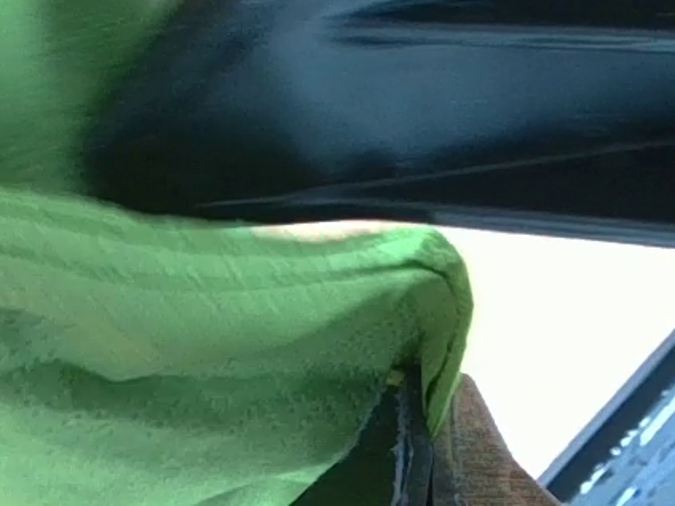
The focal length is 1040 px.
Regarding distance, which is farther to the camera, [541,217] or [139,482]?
[139,482]

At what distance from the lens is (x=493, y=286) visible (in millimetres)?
235

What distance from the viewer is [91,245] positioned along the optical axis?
11.2cm

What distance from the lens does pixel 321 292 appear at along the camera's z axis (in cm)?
11.9

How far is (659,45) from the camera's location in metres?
0.093

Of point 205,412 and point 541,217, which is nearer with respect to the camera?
point 541,217

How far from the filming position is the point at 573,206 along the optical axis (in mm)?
109

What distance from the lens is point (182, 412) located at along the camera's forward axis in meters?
0.135

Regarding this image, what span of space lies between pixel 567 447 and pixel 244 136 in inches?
10.10

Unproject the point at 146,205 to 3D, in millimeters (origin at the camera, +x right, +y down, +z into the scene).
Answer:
(-21, -5, 116)

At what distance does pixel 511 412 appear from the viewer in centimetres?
28.3

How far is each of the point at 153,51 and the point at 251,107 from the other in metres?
0.012

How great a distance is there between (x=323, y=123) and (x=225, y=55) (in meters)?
0.013

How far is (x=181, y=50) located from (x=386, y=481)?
0.153ft

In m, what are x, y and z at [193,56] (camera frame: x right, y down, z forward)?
(-0.014, -0.019, 0.102)

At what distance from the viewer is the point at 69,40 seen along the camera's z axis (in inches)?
4.77

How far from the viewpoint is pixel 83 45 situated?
0.123 metres

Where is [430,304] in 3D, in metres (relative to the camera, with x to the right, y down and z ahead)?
(0.011, 0.006, 0.125)

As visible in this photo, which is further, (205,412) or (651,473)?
(651,473)

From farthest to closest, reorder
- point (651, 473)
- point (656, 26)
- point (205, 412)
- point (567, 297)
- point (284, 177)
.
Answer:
1. point (651, 473)
2. point (567, 297)
3. point (205, 412)
4. point (284, 177)
5. point (656, 26)

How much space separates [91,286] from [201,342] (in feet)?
0.049

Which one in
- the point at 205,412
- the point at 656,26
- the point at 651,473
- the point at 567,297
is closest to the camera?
the point at 656,26

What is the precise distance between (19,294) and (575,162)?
0.205 feet
